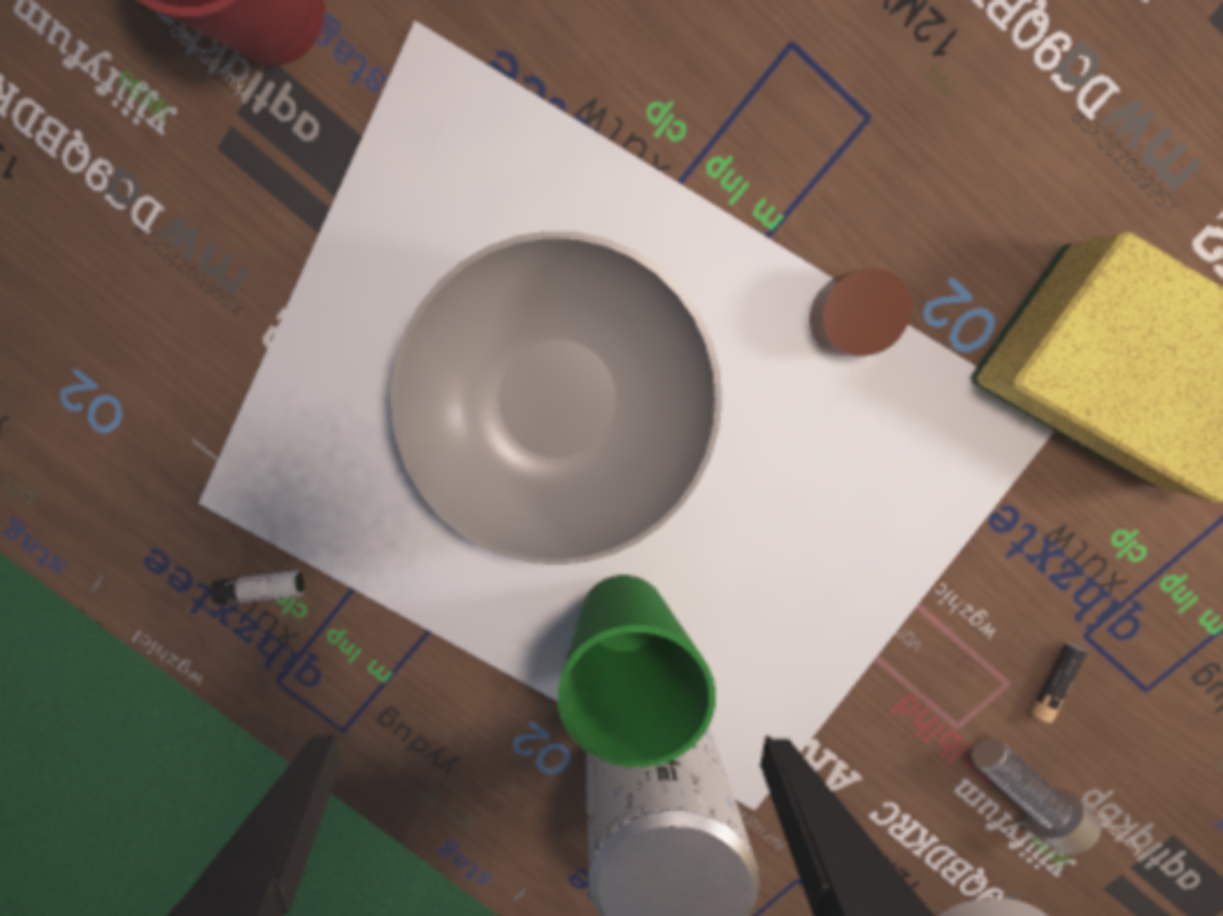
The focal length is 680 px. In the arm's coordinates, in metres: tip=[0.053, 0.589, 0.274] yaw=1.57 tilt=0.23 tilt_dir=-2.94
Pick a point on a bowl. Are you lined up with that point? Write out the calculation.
Bowl: pixel (556, 398)
Spot straight below the gripper: (567, 504)
Error right in the image ≈ -0.006 m
Error up in the image ≈ 0.053 m
Image right, in the arm's axes = (cos(yaw), sin(yaw)) = (cos(1.57), sin(1.57)) = (0.001, 1.000)
Image up, in the arm's axes = (-sin(yaw), cos(yaw)) = (-1.000, 0.001)
Move = error right × image right + error up × image up = -0.006 × (0.001, 1.000) + 0.053 × (-1.000, 0.001) = (-0.053, -0.006) m
Target = tip + move = (0.053, 0.589) + (-0.053, -0.006) = (0.000, 0.583) m
Length of the move = √((-0.053)² + (-0.006)²) = 0.053 m
Lined up (within 0.02 m)? 0.053 ≥ 0.02, so no
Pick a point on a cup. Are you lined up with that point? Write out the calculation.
Cup: pixel (633, 677)
Spot straight below the gripper: (567, 504)
Error right in the image ≈ 0.035 m
Error up in the image ≈ -0.090 m
Image right, in the arm's axes = (cos(yaw), sin(yaw)) = (cos(1.57), sin(1.57)) = (0.001, 1.000)
Image up, in the arm's axes = (-sin(yaw), cos(yaw)) = (-1.000, 0.001)
Move = error right × image right + error up × image up = 0.035 × (0.001, 1.000) + (-0.090) × (-1.000, 0.001) = (0.090, 0.035) m
Target = tip + move = (0.053, 0.589) + (0.090, 0.035) = (0.143, 0.624) m
Length of the move = √(0.090² + 0.035²) = 0.097 m
Lined up (within 0.02 m)? 0.097 ≥ 0.02, so no
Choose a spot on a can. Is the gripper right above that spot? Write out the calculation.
Can: pixel (668, 852)
Spot straight below the gripper: (567, 504)
Error right in the image ≈ 0.045 m
Error up in the image ≈ -0.130 m
Image right, in the arm's axes = (cos(yaw), sin(yaw)) = (cos(1.57), sin(1.57)) = (0.001, 1.000)
Image up, in the arm's axes = (-sin(yaw), cos(yaw)) = (-1.000, 0.001)
Move = error right × image right + error up × image up = 0.045 × (0.001, 1.000) + (-0.130) × (-1.000, 0.001) = (0.130, 0.045) m
Target = tip + move = (0.053, 0.589) + (0.130, 0.045) = (0.183, 0.634) m
Length of the move = √(0.130² + 0.045²) = 0.138 m
Lined up (within 0.02 m)? 0.138 ≥ 0.02, so no
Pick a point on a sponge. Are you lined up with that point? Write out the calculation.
Sponge: pixel (1142, 366)
Spot straight below the gripper: (567, 504)
Error right in the image ≈ 0.251 m
Error up in the image ≈ 0.070 m
Image right, in the arm's axes = (cos(yaw), sin(yaw)) = (cos(1.57), sin(1.57)) = (0.001, 1.000)
Image up, in the arm's axes = (-sin(yaw), cos(yaw)) = (-1.000, 0.001)
Move = error right × image right + error up × image up = 0.251 × (0.001, 1.000) + 0.070 × (-1.000, 0.001) = (-0.070, 0.251) m
Target = tip + move = (0.053, 0.589) + (-0.070, 0.251) = (-0.017, 0.840) m
Length of the move = √((-0.070)² + 0.251²) = 0.261 m
Lined up (within 0.02 m)? 0.261 ≥ 0.02, so no
